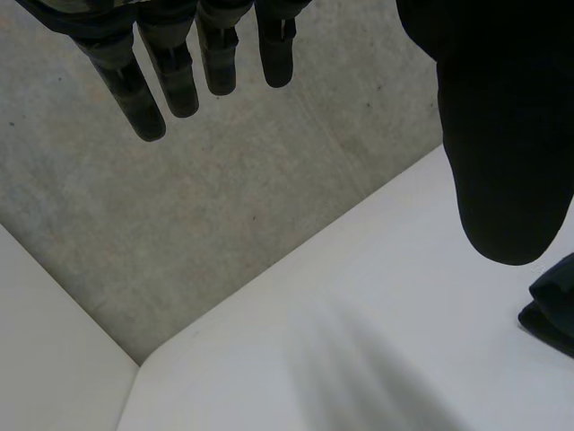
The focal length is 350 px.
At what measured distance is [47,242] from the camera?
622mm

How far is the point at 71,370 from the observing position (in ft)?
1.705

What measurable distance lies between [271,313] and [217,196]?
0.251 m

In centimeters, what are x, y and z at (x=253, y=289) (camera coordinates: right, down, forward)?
(-6.4, 13.2, 65.8)

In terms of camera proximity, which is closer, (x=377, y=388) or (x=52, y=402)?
(x=377, y=388)

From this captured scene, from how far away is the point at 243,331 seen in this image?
0.536 m

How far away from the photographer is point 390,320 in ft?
1.205

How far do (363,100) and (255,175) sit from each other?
25.5 centimetres

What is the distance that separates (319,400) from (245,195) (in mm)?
419

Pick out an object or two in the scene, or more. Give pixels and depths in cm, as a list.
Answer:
- shorts (552, 306): 23.9 cm

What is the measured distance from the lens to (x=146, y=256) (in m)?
0.660

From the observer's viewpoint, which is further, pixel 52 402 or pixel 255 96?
pixel 255 96

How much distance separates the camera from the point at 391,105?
2.265 feet

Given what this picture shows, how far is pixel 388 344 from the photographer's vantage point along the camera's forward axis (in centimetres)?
34.1

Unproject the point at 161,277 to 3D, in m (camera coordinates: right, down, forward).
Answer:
(-0.241, 0.114, 0.673)

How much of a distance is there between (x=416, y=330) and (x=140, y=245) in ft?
1.683

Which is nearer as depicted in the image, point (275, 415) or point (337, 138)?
point (275, 415)

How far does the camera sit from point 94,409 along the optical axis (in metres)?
0.508
